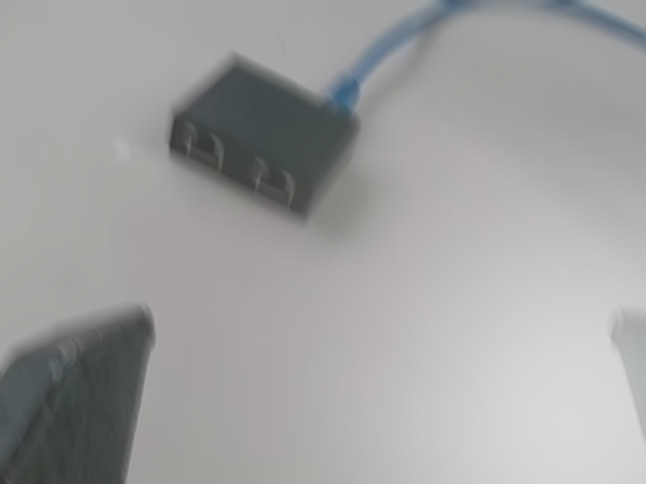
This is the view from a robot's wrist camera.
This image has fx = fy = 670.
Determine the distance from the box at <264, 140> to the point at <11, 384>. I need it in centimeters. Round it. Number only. 17
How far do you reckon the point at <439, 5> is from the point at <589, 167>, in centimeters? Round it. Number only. 12
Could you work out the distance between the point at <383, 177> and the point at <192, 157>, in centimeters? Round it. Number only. 7
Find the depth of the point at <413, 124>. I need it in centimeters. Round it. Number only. 28
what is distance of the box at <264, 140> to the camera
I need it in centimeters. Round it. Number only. 23
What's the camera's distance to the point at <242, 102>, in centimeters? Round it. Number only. 24
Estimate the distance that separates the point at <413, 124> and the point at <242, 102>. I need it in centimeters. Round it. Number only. 8
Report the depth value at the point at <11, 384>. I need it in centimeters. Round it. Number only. 7
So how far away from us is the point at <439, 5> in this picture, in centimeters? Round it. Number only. 34
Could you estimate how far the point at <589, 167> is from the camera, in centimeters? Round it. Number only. 29
